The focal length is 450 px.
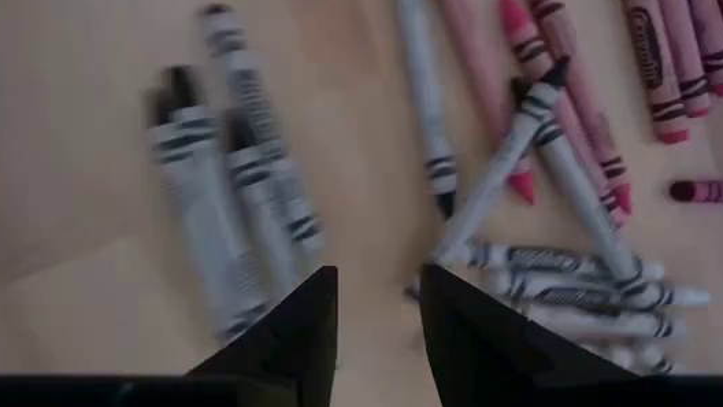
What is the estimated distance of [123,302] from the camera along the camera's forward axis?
0.14 m

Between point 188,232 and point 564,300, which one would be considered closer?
point 188,232

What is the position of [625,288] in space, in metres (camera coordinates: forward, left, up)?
(0.164, -0.095, -0.031)

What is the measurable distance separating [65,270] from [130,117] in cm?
5.2

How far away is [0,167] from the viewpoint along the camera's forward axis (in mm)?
127

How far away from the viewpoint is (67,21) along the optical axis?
0.13 m

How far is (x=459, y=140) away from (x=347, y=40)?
0.05m

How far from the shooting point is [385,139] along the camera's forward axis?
149 mm

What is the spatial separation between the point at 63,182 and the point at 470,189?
0.13 metres

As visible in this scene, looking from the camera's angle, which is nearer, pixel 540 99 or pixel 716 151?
pixel 540 99

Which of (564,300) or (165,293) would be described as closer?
(165,293)

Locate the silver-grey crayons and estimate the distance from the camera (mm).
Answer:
(240,188), 138 mm

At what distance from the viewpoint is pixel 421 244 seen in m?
0.15

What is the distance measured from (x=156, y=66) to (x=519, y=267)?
13.8 centimetres

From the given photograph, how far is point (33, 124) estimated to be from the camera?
12.8cm

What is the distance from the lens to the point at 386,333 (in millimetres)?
156

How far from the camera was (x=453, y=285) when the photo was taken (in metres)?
0.09

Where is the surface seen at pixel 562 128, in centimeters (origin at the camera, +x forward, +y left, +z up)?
(15.5, -6.8, 2.6)
